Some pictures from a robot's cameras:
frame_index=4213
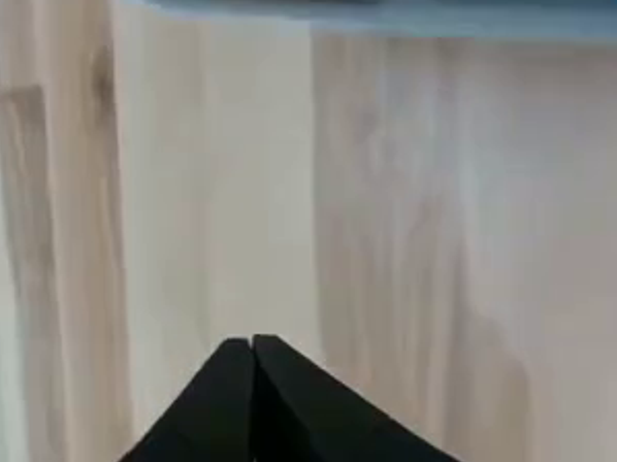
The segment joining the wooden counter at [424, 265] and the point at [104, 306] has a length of 0.14 metres.
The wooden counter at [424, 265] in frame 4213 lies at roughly 0.21 metres from the camera.
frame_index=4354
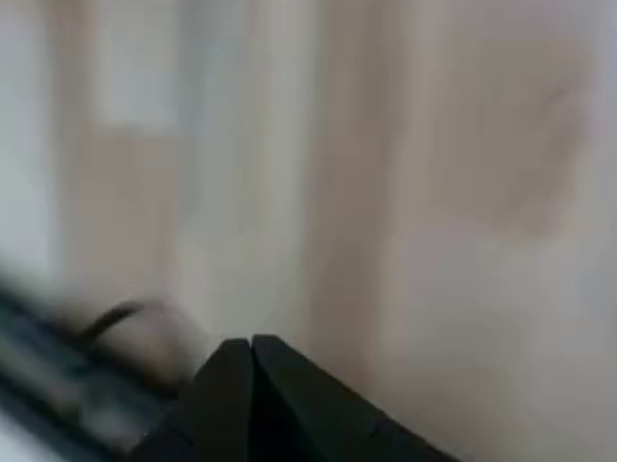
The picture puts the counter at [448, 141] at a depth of 0.18 metres.
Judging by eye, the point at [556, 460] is 0.19 metres from the camera.
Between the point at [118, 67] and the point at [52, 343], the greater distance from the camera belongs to the point at [52, 343].
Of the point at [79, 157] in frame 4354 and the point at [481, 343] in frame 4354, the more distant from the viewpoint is the point at [79, 157] in frame 4354.
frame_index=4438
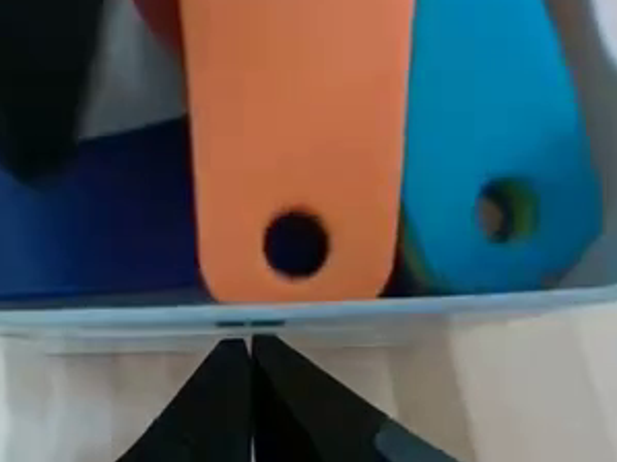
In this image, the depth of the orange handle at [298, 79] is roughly 0.09 metres.
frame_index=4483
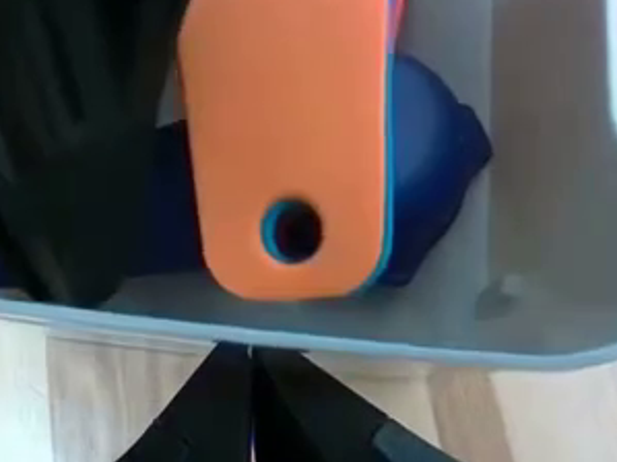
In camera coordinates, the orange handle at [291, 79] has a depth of 0.09 metres.
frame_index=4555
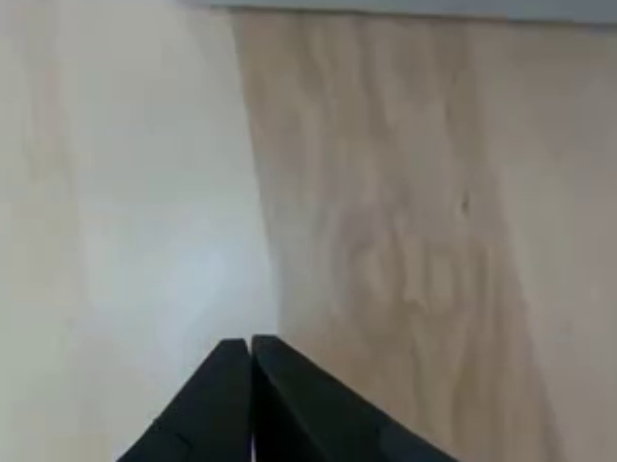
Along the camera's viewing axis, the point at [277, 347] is 0.10 metres out.
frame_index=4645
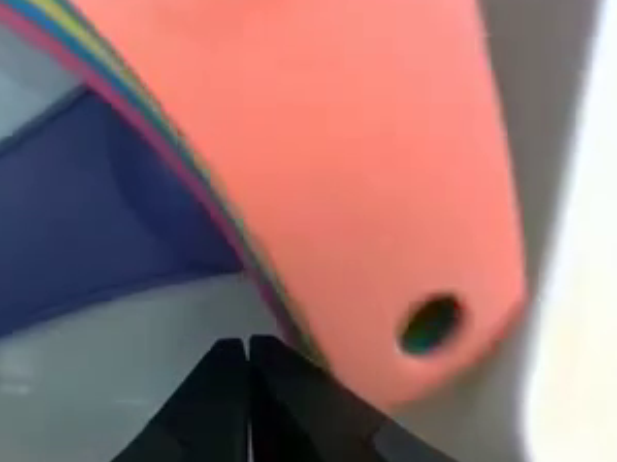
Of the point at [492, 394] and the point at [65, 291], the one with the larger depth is the point at [492, 394].
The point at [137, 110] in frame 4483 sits 0.09 metres from the camera.
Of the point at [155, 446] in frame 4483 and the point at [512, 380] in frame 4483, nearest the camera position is the point at [155, 446] in frame 4483.
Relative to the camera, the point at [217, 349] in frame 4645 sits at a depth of 0.10 metres.
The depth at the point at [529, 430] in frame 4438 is 0.16 metres.
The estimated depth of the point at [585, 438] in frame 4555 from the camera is 0.13 metres.
